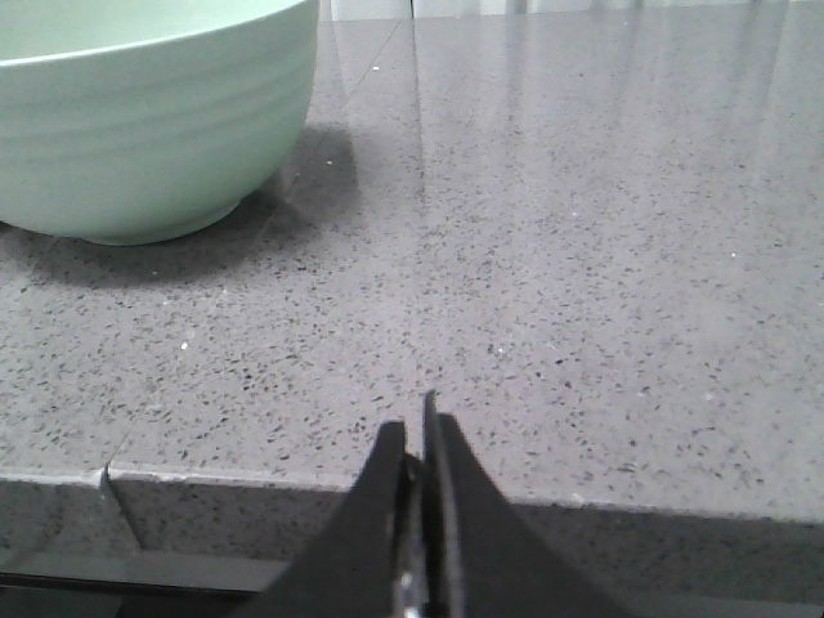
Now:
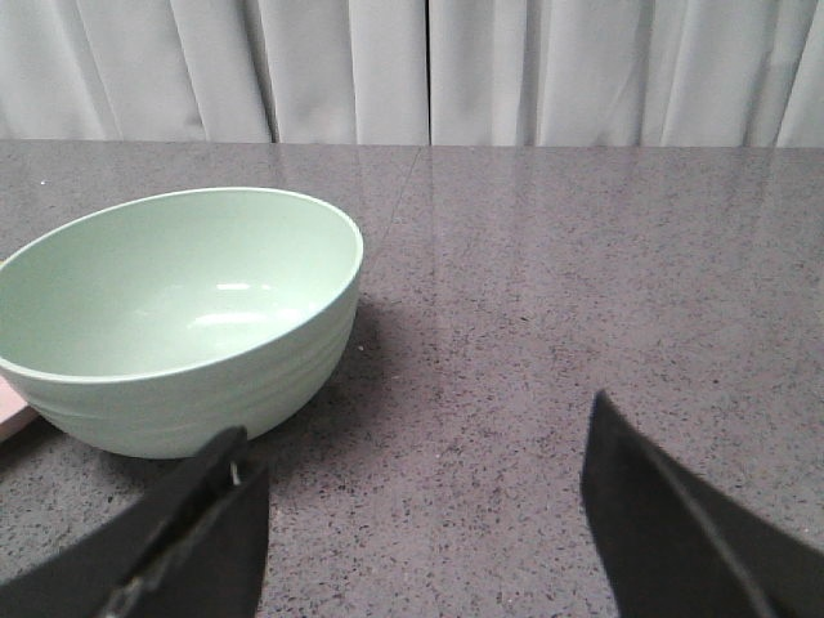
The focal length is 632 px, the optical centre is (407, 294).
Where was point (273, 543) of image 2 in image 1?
[216, 317]
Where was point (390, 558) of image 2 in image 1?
[358, 322]
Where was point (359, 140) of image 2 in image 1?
[335, 18]
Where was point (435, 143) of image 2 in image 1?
[418, 16]
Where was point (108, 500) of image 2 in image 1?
[23, 289]
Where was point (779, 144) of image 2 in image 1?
[793, 1]
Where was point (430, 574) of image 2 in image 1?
[406, 333]
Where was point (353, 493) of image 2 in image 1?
[315, 273]
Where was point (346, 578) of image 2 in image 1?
[304, 341]
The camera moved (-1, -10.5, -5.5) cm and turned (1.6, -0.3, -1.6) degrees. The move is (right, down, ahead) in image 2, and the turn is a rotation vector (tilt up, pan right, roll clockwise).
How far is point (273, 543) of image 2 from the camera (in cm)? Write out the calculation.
In image 1: (216, 317)
Lens distortion: small
Corrected for the turn = (216, 317) rotated by (-1.6, 0.3, 1.6) degrees = (219, 329)
Shift in y = 329 - 543 = -214 px
Pixels from centre = 329 - 294 = 35 px
Depth = (focal length * move down - pixels from centre * move ahead) / shift = (632 * (-10.5) - 35 * (-5.5)) / (-214) = (-6636 - (-192.5)) / (-214) = -6443.5 / (-214) = 30.1 cm
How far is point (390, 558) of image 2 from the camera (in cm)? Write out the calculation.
In image 1: (358, 322)
Lens distortion: small
Corrected for the turn = (358, 322) rotated by (-1.6, 0.3, 1.6) degrees = (360, 338)
Shift in y = 338 - 558 = -220 px
Pixels from centre = 338 - 294 = 44 px
Depth = (focal length * move down - pixels from centre * move ahead) / shift = (632 * (-10.5) - 44 * (-5.5)) / (-220) = (-6636 - (-242)) / (-220) = -6394 / (-220) = 29.1 cm
